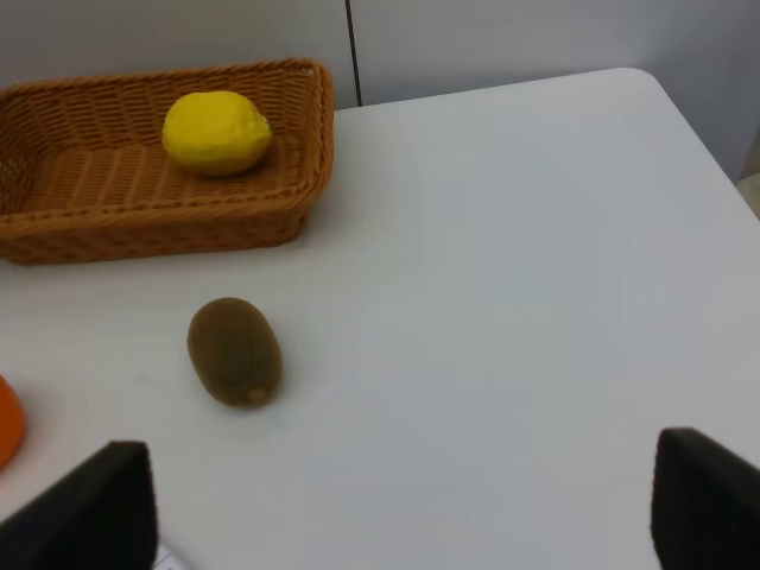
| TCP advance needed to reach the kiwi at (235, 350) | 0.286 metres |
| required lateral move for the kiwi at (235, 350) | left |
